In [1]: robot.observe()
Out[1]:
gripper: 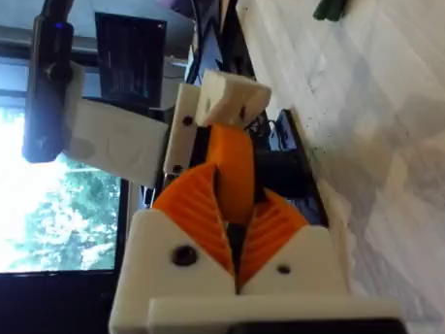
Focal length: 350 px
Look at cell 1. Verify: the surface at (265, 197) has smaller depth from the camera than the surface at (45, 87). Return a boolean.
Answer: True
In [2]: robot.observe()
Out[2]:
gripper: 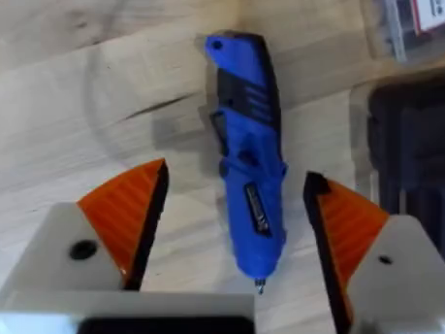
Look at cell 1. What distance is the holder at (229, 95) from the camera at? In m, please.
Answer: 0.210 meters.
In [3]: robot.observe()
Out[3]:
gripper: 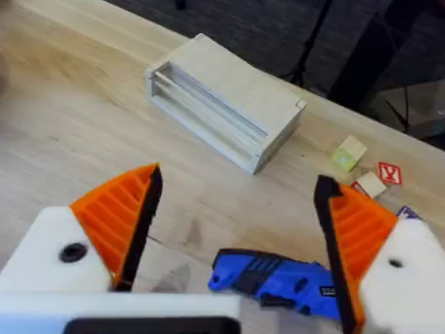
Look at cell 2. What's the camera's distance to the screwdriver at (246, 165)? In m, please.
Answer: 0.272 meters.
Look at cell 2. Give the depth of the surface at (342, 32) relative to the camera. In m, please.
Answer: 0.285 meters.
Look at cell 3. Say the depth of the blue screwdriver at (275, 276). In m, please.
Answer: 0.347 meters.
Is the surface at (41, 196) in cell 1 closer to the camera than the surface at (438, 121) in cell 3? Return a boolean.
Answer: False
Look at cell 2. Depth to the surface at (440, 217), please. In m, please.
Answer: 0.276 meters.
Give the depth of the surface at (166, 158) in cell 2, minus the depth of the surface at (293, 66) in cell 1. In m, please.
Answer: -0.211 meters.
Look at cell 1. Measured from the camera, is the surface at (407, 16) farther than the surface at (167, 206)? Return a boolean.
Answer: True
